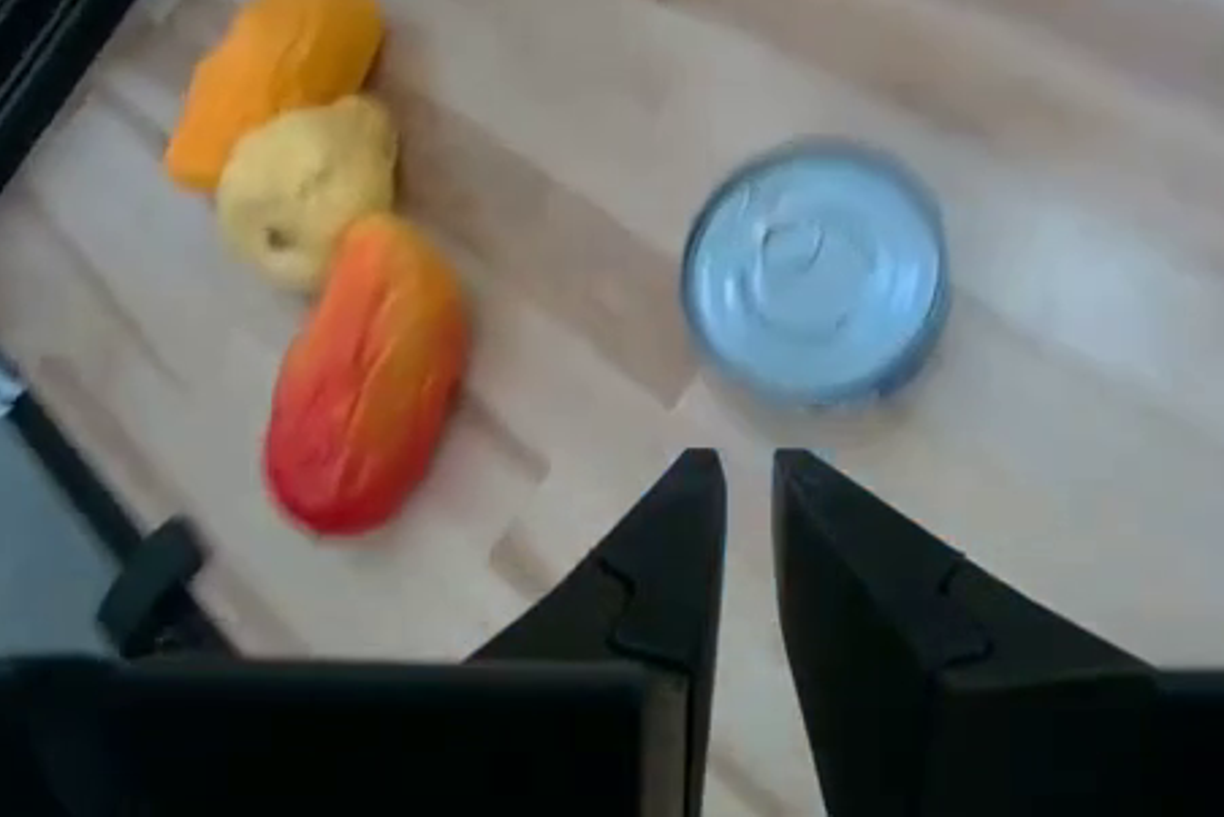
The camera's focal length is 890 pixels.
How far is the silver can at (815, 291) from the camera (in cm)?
29.8
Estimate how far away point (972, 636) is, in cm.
6.1
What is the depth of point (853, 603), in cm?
7.3
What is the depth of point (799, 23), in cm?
34.3
